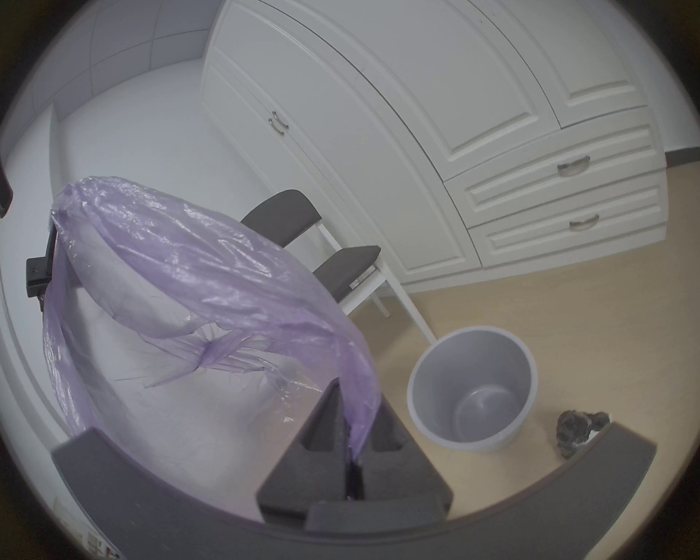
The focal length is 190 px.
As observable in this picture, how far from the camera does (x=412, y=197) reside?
628 mm

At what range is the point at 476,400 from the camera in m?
0.39

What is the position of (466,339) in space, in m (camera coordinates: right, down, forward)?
(0.244, 0.123, 0.346)

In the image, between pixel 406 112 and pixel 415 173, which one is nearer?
pixel 406 112

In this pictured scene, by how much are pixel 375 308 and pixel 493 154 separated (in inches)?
36.66

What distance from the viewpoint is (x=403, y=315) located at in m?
0.90

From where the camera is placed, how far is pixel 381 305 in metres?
0.95

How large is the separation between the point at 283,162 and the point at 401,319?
958mm

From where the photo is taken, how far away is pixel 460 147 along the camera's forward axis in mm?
432

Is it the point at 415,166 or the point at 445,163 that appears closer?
the point at 445,163

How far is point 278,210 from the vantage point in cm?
72.7

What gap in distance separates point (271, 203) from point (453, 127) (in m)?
0.71

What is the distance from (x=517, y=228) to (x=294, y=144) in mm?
931

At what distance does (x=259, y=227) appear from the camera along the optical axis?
0.71 m

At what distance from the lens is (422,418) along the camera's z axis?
0.27 metres

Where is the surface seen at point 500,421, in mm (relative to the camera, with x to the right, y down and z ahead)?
(363, 340, 310)

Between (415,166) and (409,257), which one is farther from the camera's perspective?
(409,257)

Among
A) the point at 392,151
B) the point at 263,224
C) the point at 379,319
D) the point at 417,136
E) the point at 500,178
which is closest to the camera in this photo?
the point at 500,178

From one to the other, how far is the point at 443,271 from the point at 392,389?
527 millimetres

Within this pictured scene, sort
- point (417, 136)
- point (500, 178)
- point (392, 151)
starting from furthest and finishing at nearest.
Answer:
point (392, 151)
point (417, 136)
point (500, 178)

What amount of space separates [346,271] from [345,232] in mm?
508

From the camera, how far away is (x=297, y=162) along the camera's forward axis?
76.7 cm

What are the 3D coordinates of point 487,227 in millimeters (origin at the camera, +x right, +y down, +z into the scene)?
(471, -181, 543)
